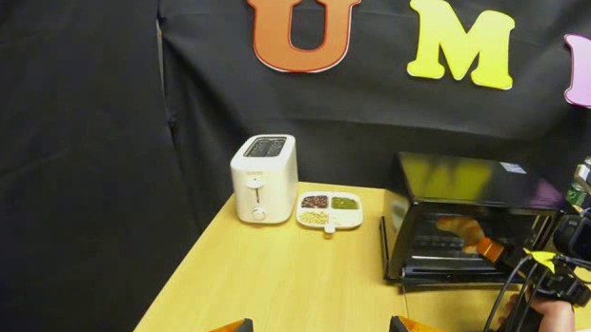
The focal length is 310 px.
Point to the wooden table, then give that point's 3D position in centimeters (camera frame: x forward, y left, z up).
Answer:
[294,294], at (44.8, 0.6, -23.3)

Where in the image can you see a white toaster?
[263,178]

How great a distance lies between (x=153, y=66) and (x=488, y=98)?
37.71 inches

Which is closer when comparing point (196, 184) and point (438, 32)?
point (438, 32)

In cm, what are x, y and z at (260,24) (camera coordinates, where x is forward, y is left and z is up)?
(77.2, 10.7, 45.5)

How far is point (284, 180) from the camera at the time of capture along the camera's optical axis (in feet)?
2.009

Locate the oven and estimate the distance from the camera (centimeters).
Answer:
[465,223], 39.4 centimeters

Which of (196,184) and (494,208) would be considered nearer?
(494,208)

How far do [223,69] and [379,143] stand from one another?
50.5 cm

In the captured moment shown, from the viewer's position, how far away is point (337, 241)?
0.581 meters

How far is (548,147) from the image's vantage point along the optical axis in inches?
28.23

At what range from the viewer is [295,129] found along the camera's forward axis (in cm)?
87.2

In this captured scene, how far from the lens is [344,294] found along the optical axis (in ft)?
1.451

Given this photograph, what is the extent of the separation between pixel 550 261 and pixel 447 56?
28.00 inches

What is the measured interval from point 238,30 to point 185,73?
208 mm

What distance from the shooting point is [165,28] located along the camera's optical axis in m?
0.738

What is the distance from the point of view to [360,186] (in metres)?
0.896

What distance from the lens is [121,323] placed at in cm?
71.5

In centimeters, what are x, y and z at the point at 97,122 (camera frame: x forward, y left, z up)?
(64.2, 49.7, 13.8)

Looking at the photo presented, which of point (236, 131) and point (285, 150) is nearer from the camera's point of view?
point (285, 150)
